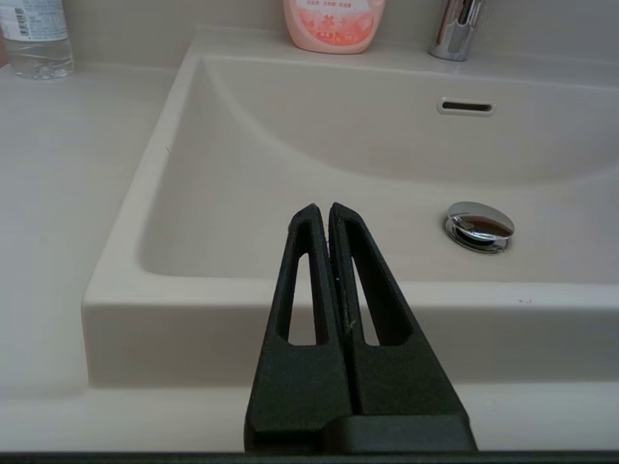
The camera sees the point at x=416, y=168 at a depth of fifty-one centimetres.
Along the camera's viewing axis, the drain plug @ x=480, y=225 is forty-four centimetres out.
The estimated depth of the point at x=366, y=97 from the camera is forty-seven centimetres.
The distance between the camera and the point at x=118, y=260 comes out to seventeen centimetres.
